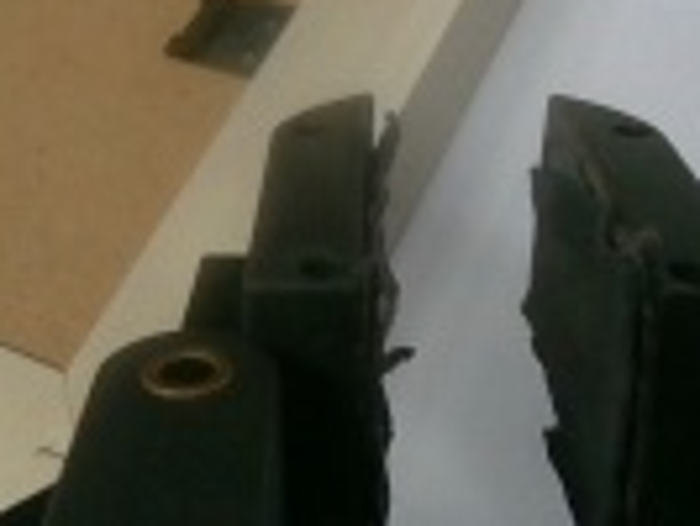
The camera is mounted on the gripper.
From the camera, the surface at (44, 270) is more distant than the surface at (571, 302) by 0.051 metres.
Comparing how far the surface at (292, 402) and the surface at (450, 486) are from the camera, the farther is the surface at (450, 486).
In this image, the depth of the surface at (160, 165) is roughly 0.151 metres.
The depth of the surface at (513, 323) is 0.150 metres.
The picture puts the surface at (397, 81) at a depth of 0.141 metres.
